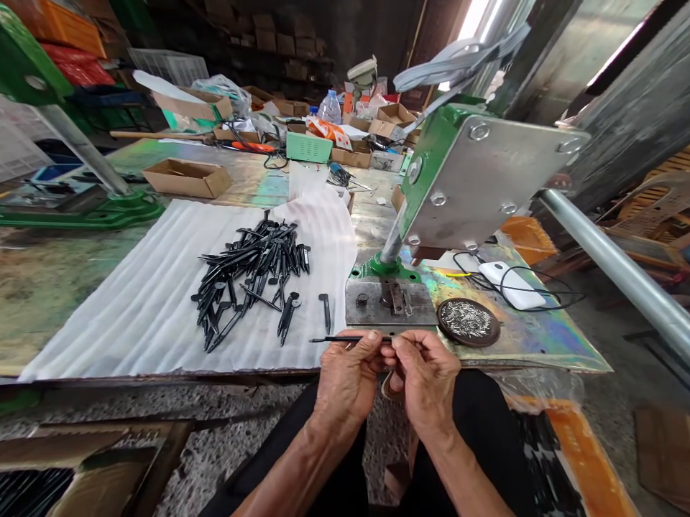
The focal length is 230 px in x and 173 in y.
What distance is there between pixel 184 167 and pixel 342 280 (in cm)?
59.5

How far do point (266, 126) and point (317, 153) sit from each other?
285 millimetres

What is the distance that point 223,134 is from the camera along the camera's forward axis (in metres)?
0.904

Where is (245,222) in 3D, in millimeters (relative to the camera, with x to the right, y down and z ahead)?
(-238, -118, 578)

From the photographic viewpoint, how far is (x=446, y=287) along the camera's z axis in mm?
475

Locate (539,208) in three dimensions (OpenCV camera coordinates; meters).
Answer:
(1.231, -0.418, 1.319)

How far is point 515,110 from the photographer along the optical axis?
11.1cm

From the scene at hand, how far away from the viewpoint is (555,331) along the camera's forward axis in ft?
1.358

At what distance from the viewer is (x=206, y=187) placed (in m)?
0.608

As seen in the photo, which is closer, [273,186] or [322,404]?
[322,404]

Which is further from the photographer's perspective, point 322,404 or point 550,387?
point 550,387

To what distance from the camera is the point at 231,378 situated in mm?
473

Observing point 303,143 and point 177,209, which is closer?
point 177,209

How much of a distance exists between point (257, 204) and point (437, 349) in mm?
619

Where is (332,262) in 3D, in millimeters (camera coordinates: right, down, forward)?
(-24, 10, 491)

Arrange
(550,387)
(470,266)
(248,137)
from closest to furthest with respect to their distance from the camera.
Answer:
(470,266)
(550,387)
(248,137)

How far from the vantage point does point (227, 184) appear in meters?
0.690

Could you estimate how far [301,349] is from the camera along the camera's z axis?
1.145 feet

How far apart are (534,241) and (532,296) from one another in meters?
1.077

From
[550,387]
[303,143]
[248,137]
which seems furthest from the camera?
[248,137]

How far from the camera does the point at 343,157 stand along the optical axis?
888 millimetres

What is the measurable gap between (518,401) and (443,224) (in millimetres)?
751

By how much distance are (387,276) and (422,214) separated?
0.914 feet
